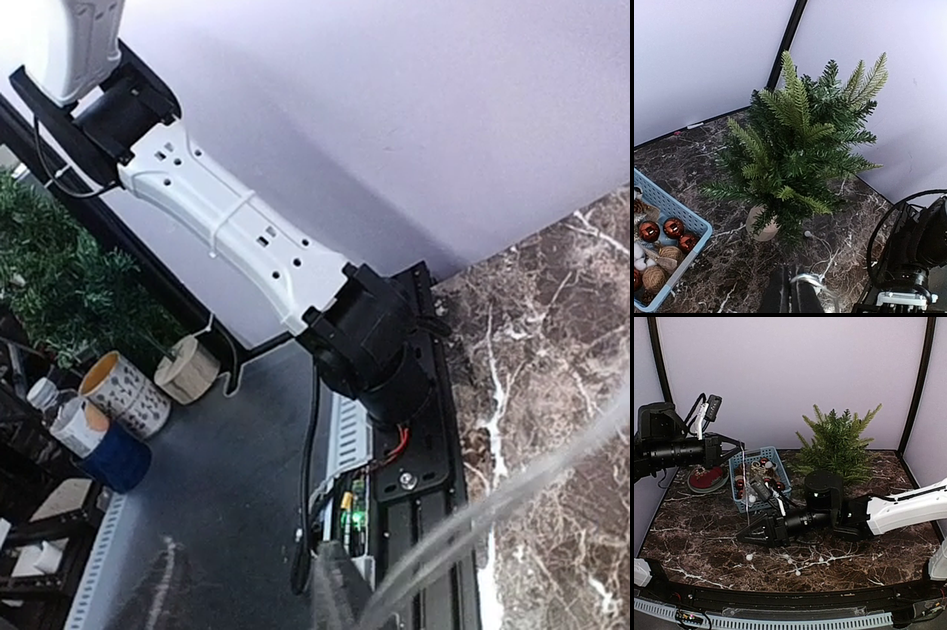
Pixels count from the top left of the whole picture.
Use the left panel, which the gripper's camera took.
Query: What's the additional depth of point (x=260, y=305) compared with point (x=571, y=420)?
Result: ~12.7 in
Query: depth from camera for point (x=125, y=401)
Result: ~26.4 in
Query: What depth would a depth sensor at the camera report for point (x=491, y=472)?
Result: ~14.4 in
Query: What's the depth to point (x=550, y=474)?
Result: ~13.0 in
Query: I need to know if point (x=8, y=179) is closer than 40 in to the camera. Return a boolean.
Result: true
